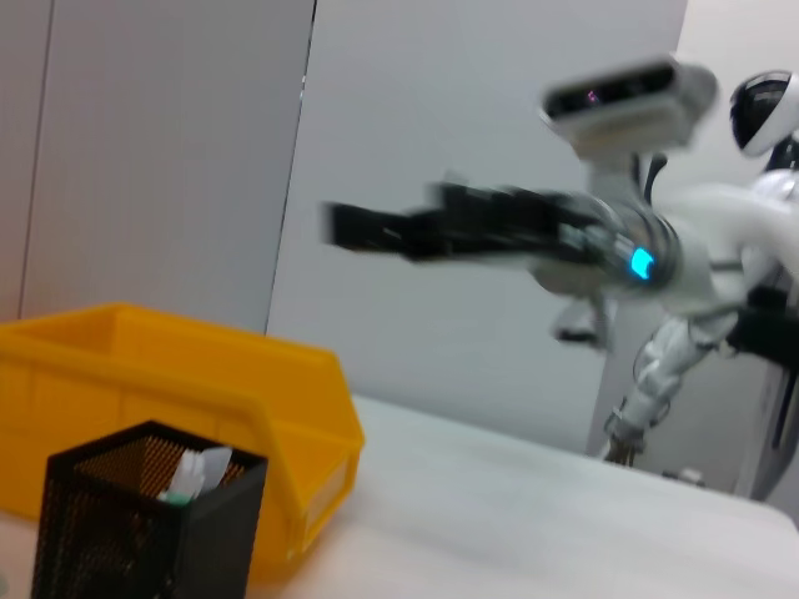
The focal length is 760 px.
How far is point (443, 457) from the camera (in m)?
0.74
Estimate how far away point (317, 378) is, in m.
0.56
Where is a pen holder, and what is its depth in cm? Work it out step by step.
Location: (115, 542)
Opposite edges: (43, 510), (259, 510)
Apparent size = 259 - 43 = 216 px
Real size ≈ 9.5 cm
Distance from the camera = focal length · real size / apparent size = 760 · 9.5 / 216 = 33.4 cm
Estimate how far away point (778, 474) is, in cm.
189.5
